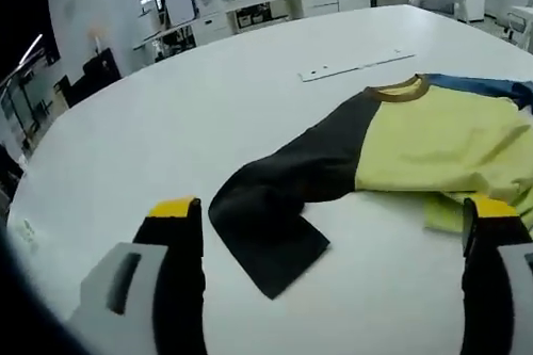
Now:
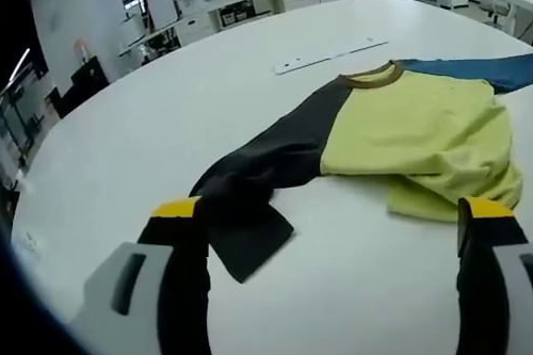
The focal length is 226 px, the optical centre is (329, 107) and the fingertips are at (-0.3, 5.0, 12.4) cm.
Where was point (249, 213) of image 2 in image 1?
[281, 226]
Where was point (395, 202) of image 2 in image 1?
[432, 220]
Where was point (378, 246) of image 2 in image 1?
[415, 263]
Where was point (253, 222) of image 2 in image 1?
[285, 235]
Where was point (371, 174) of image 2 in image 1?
[408, 191]
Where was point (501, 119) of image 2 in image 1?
[527, 138]
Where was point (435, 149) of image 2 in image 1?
[468, 166]
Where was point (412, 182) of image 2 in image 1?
[449, 200]
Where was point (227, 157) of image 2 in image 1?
[253, 164]
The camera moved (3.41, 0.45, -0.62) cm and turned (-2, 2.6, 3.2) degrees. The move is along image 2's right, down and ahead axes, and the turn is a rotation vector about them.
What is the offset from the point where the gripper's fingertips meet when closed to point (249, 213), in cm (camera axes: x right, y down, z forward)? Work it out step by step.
In image 1: (281, 226)
Lens distortion: too large to triangulate
Depth: about 21.6 cm
Right of the camera: about -8.7 cm
Down from the camera: about 11.6 cm
Offset = (right, down, depth) - fingertips = (-8.7, 11.6, 21.6) - (-0.3, 5.0, 12.4) = (-8.4, 6.6, 9.2) cm
Is that point where the fingertips would close? no
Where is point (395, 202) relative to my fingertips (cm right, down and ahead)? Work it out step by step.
In image 1: (432, 220)
Lens distortion: too large to triangulate
Depth: about 21.5 cm
Right of the camera: about 6.9 cm
Down from the camera: about 9.9 cm
Offset = (right, down, depth) - fingertips = (6.9, 9.9, 21.5) - (-0.3, 5.0, 12.4) = (7.2, 4.9, 9.1) cm
Is that point where the fingertips would close? no
